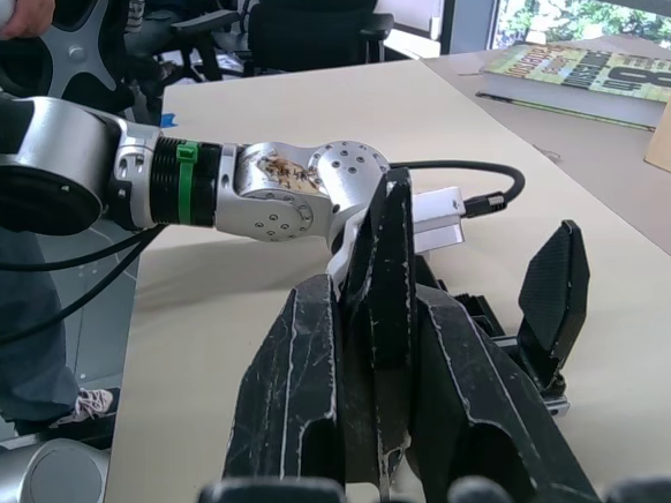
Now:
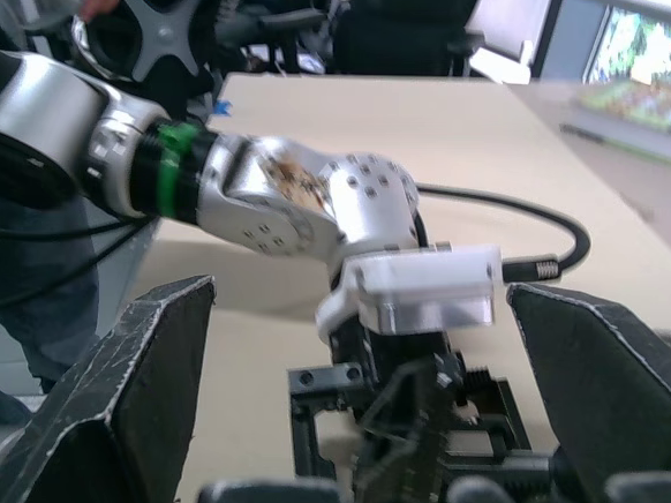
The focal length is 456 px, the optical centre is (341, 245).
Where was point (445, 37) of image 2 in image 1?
[357, 22]
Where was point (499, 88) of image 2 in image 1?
[418, 65]
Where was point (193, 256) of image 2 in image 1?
[187, 256]
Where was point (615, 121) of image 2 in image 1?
[519, 81]
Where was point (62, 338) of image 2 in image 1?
[34, 375]
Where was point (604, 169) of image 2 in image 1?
[518, 125]
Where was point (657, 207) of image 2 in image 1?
[564, 150]
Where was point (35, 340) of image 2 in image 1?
[6, 384]
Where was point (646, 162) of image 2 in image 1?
[550, 114]
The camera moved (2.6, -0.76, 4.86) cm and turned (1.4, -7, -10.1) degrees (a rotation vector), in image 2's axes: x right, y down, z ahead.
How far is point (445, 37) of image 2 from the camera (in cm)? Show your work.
Same point in image 1: (357, 22)
Lens distortion: small
Corrected for the turn = (357, 22) rotated by (-1.4, 7, 10.1) degrees = (451, 43)
Disparity in x = 451 - 445 = 6 px, too small to triangulate
Estimated depth ~ 131.3 cm
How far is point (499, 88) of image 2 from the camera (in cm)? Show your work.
Same point in image 1: (418, 65)
Lens distortion: small
Corrected for the turn = (418, 65) rotated by (-1.4, 7, 10.1) degrees = (506, 94)
Disparity in x = 506 - 499 = 7 px, too small to triangulate
Estimated depth ~ 62.1 cm
